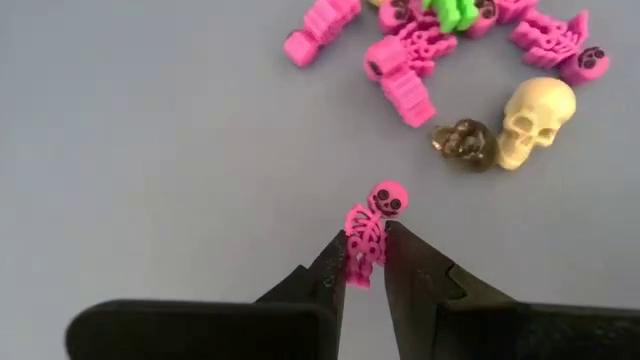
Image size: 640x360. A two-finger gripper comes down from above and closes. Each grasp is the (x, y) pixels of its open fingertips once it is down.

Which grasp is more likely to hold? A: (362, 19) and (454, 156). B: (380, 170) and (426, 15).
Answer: A

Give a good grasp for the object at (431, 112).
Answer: [[364, 116], [435, 62]]

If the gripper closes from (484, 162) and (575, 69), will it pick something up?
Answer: No

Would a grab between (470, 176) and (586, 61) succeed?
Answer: No

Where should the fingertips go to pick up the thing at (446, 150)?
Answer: [[478, 75], [557, 180]]

